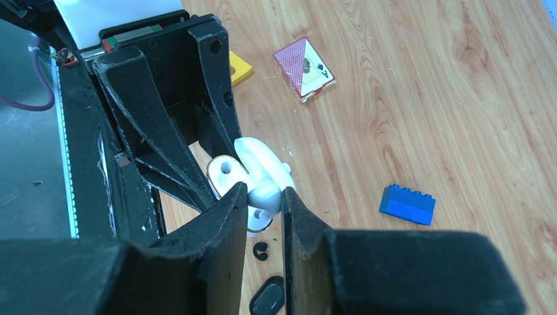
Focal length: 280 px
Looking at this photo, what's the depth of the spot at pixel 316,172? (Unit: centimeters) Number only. 43.6
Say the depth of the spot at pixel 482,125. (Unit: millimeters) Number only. 448
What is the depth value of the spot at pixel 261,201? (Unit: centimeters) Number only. 14.4
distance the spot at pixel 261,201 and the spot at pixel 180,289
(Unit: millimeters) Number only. 90
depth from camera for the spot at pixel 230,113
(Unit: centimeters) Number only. 17.7
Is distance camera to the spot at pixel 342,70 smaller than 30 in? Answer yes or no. Yes
